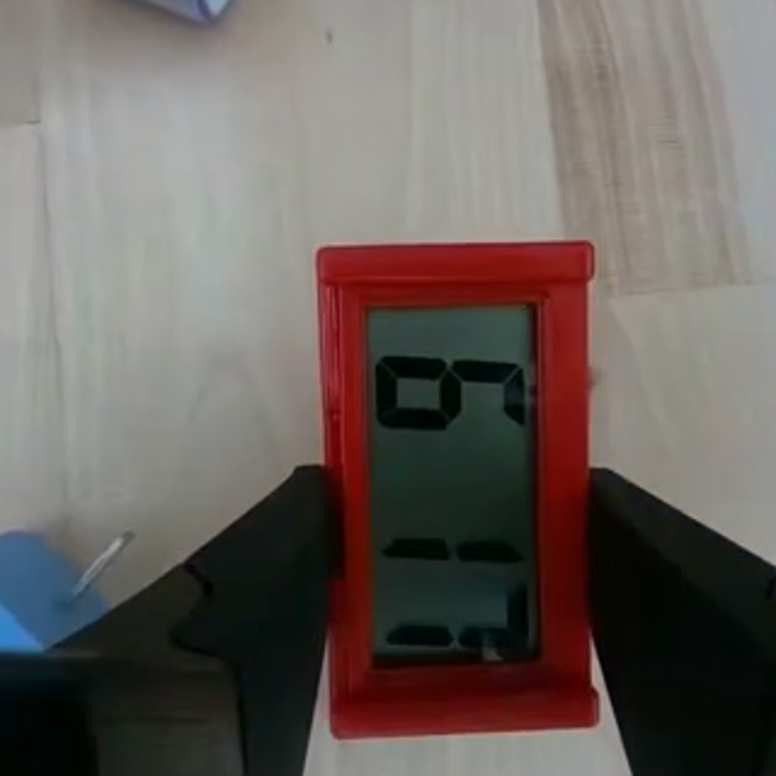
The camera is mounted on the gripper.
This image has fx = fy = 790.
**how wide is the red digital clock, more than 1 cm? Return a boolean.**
true

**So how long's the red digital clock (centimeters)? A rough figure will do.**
6 cm

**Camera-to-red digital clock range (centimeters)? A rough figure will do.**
10 cm

